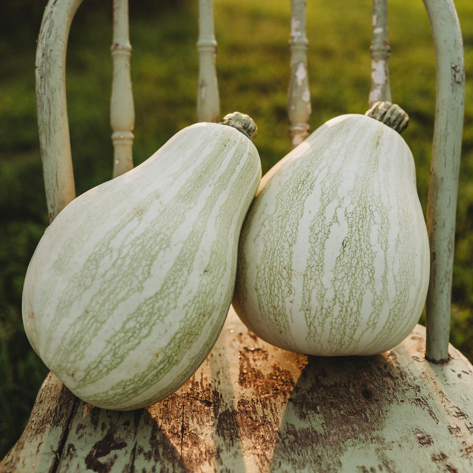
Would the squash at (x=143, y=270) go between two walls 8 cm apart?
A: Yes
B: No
B
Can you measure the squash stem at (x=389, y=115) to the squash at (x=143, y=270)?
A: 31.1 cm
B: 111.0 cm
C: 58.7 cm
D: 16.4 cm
A
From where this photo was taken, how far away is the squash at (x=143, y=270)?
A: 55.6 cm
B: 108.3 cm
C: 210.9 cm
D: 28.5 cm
A
